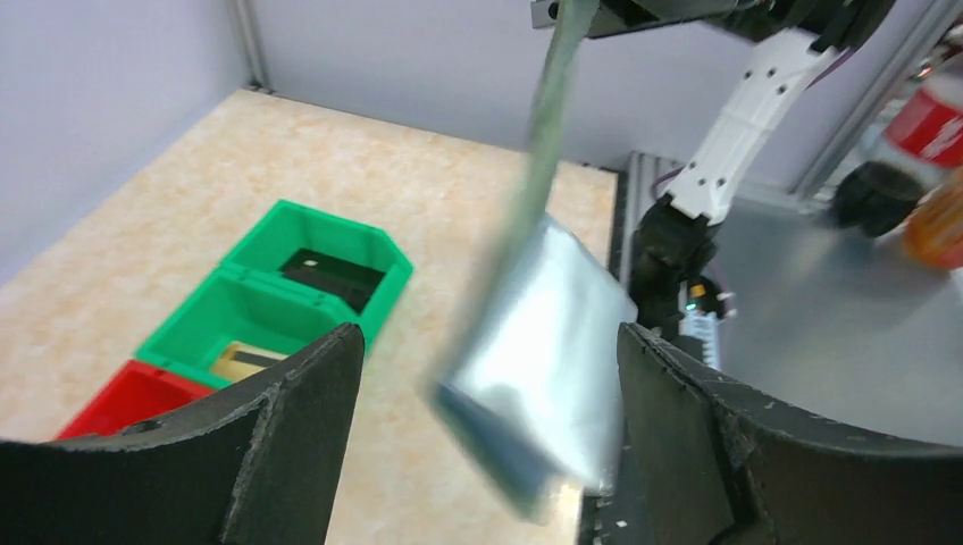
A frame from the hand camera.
**Are my fingertips within 110 centimetres of the red bin at (114, 392)?**
Yes.

